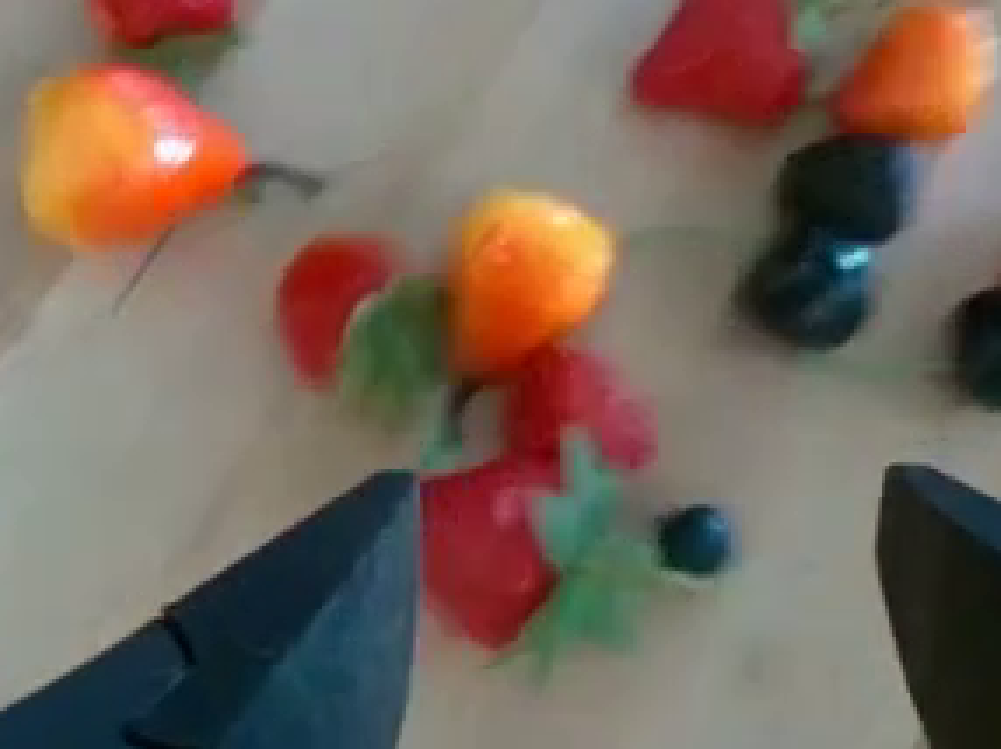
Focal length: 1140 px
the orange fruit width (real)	3 centimetres
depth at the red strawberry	18 centimetres
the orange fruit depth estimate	19 centimetres
